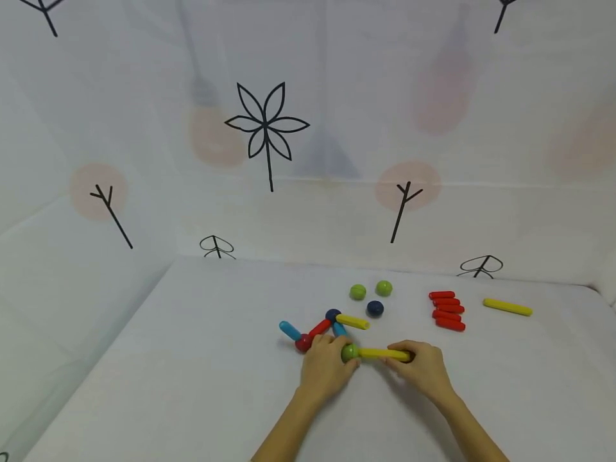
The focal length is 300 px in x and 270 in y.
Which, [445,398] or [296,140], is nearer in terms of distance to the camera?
[445,398]

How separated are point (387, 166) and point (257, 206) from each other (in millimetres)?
277

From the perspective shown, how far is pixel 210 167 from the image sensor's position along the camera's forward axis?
584 mm

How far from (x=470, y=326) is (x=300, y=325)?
1.106 ft

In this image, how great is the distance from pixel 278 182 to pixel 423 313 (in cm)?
41.6

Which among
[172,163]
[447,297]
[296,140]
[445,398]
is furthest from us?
[447,297]

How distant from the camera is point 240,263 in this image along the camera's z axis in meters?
0.768

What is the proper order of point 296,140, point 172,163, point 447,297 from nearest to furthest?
1. point 296,140
2. point 172,163
3. point 447,297

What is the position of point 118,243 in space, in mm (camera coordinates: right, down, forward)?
(-393, 28, 621)

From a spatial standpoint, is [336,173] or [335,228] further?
[335,228]

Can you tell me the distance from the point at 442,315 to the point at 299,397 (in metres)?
0.344

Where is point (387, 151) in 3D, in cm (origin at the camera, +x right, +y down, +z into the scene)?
(13.6, -15.0, 51.6)

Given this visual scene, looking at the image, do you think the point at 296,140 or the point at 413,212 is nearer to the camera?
the point at 296,140

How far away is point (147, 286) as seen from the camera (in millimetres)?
692

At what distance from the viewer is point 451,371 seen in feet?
1.645

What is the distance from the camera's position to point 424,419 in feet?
1.447

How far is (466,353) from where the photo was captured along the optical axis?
533mm

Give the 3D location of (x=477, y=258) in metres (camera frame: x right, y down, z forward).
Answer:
(0.373, 0.067, 0.668)

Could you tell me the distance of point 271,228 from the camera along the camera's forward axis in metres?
0.684

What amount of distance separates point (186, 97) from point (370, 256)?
50.7cm

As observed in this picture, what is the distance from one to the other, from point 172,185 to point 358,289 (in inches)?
18.29

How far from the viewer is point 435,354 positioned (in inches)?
18.03

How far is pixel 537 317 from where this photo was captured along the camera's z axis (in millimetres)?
606
